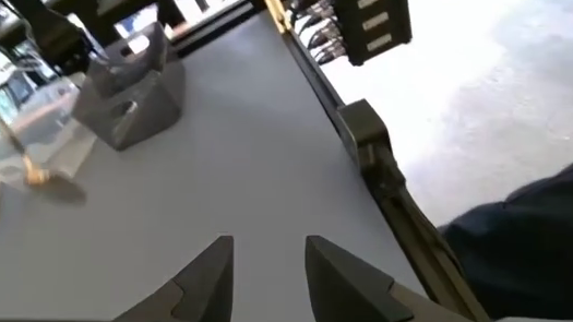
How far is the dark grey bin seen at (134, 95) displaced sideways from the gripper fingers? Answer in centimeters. 14.7 centimeters left to line up with the dark grey bin seen at (134, 95).
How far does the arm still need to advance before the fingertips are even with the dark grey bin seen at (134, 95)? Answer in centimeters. Close to 39.0 centimeters.
